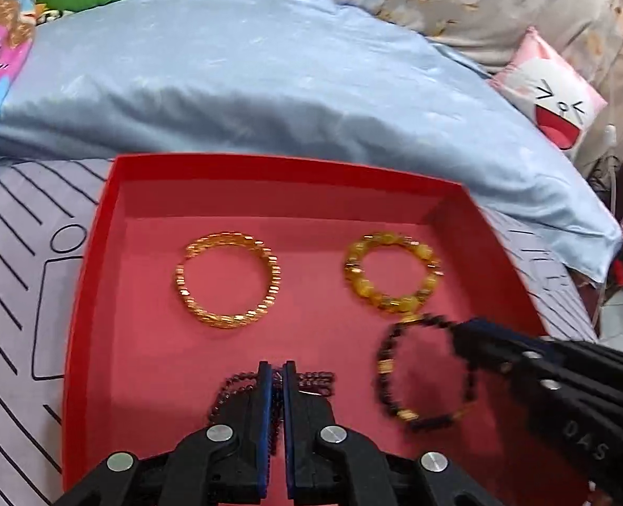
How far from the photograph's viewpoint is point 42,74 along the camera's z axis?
218 millimetres

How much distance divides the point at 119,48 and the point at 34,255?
0.966 ft

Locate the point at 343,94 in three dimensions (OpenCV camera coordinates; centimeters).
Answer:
(3.7, -16.7, 31.3)

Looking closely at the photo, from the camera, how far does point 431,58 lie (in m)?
0.73

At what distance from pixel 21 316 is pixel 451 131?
0.45 meters

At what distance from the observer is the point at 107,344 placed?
12.3cm

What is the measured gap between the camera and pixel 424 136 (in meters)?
0.32

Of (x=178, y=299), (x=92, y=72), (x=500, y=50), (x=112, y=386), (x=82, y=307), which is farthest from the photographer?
(x=500, y=50)

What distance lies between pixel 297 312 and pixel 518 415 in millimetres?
157

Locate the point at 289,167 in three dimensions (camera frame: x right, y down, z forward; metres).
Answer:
(-0.012, -0.051, 0.186)

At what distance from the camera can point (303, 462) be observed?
0.06 m

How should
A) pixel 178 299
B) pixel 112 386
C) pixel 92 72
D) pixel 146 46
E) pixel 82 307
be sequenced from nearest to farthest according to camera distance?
pixel 82 307 < pixel 112 386 < pixel 178 299 < pixel 92 72 < pixel 146 46

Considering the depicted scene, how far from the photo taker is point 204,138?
0.28 metres

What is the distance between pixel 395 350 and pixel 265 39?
0.44 metres

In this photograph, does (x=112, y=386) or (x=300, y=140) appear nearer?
(x=112, y=386)

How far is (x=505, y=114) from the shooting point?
63.9cm

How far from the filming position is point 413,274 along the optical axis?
8.56 inches

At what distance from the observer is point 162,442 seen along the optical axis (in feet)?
0.36

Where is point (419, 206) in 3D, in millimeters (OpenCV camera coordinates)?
(83, -37, 238)

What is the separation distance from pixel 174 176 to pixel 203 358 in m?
0.10

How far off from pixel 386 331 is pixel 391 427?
0.186ft

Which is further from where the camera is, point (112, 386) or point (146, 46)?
point (146, 46)
